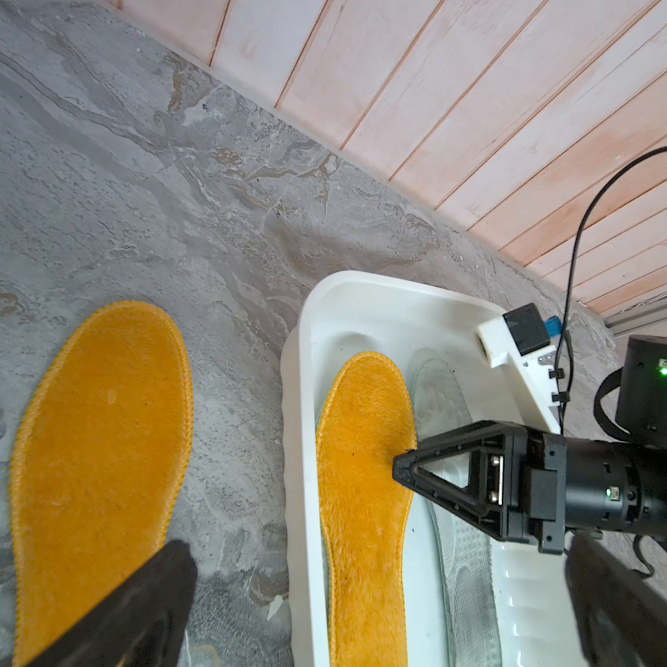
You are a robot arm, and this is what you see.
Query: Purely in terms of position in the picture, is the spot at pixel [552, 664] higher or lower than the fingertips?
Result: lower
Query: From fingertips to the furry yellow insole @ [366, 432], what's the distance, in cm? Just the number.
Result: 18.0
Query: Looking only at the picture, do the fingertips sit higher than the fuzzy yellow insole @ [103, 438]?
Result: no
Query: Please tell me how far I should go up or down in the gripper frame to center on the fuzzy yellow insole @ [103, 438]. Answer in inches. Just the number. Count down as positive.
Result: 1.8
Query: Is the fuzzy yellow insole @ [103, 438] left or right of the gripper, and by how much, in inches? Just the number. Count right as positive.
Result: -5.8
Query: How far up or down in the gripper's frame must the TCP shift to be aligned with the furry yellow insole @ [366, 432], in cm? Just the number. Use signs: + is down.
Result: 9.2
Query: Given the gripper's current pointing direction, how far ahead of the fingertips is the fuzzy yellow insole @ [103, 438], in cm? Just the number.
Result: 9.4
